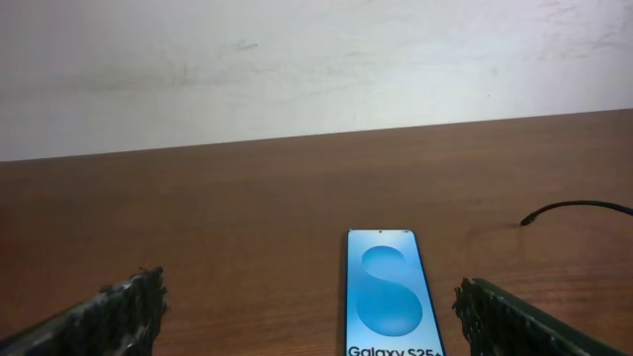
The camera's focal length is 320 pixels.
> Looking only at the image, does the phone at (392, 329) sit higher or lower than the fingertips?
lower
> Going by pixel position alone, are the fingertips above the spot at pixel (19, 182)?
no
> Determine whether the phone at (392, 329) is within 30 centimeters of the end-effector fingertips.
yes
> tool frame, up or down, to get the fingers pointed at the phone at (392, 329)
down
